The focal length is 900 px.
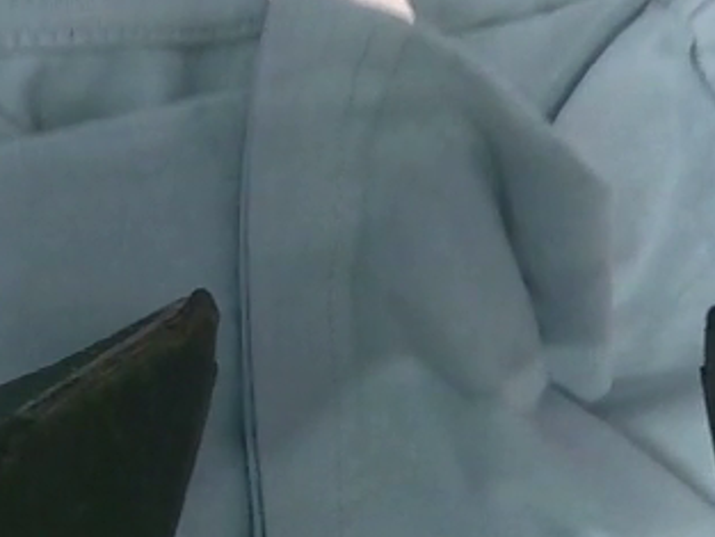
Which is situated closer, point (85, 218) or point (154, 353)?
point (154, 353)

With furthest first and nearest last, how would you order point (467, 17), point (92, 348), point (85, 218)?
point (467, 17) > point (85, 218) > point (92, 348)

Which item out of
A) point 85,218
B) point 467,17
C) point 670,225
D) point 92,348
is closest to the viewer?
point 92,348

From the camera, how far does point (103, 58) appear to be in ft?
0.551

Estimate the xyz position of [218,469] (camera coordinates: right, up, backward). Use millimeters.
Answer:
(-27, -39, -184)

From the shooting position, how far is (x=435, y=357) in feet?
0.642

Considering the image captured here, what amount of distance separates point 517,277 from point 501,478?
4.6 centimetres

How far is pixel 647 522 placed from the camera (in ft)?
0.703

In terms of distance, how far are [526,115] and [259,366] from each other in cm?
7.7

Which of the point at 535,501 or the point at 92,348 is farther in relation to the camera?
the point at 535,501

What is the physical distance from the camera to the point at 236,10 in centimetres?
17.6

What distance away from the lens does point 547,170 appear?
0.624ft

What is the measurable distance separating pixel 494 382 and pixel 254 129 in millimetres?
75

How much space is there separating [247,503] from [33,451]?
0.093 m

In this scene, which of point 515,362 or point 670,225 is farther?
point 670,225

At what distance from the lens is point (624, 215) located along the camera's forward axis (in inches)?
8.38

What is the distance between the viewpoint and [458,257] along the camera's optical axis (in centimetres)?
19.4

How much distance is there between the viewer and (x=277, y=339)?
18.6 centimetres

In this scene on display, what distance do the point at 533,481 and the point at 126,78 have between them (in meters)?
0.122

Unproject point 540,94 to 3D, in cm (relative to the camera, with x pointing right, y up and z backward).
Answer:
(4.2, 4.0, -20.3)

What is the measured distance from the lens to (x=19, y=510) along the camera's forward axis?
0.097 meters

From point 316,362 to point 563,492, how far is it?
0.067m

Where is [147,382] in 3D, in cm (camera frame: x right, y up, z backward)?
(-2.8, -1.5, -12.8)
